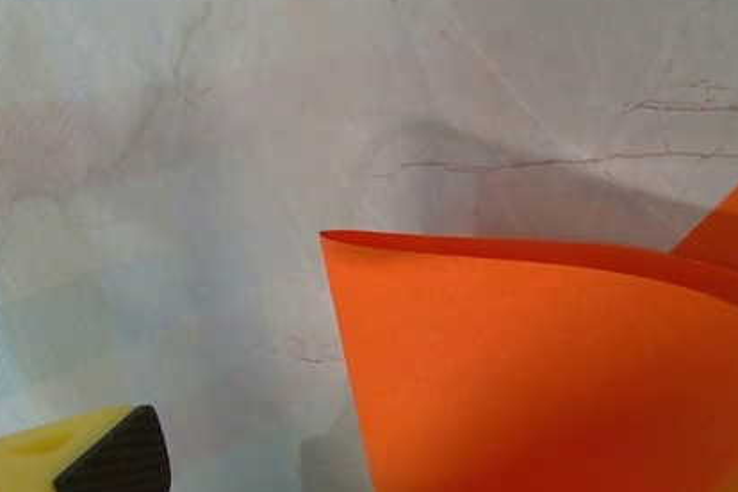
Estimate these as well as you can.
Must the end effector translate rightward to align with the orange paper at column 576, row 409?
Yep
